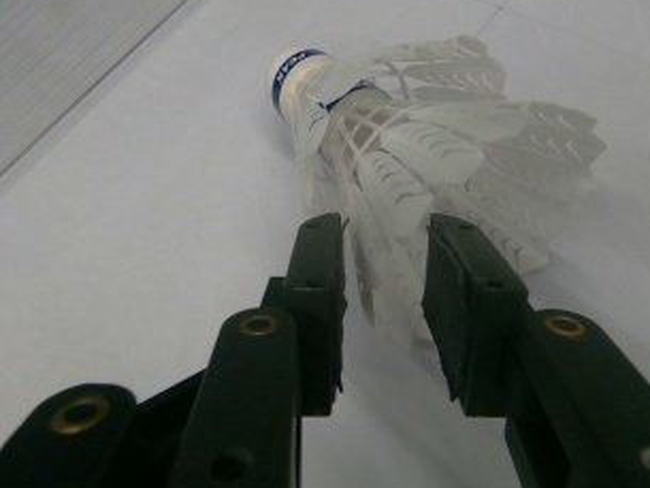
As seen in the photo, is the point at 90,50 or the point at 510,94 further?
the point at 90,50

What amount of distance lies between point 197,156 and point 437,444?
12.7 centimetres

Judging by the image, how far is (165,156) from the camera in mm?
179

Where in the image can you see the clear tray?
(13, 84)

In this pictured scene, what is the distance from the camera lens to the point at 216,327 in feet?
0.478

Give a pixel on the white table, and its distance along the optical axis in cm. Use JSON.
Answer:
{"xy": [114, 297], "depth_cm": 16.0}

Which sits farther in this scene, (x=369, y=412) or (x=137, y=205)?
(x=137, y=205)

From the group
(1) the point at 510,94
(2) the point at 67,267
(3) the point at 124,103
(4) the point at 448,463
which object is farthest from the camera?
(3) the point at 124,103

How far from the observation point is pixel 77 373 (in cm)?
15.2

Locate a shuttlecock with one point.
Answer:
(410,137)

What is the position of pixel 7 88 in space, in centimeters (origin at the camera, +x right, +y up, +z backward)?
(-14.6, 7.2, -22.0)

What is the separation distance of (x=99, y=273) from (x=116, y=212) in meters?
0.024

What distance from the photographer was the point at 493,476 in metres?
0.110

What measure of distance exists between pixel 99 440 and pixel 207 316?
0.305ft

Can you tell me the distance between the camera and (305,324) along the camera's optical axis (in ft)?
0.250

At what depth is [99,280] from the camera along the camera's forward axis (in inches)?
6.48

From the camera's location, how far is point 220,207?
163 mm

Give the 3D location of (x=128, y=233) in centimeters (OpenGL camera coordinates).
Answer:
(-7.0, 0.4, -16.9)

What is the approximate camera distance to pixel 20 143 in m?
0.203

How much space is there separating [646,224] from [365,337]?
84mm
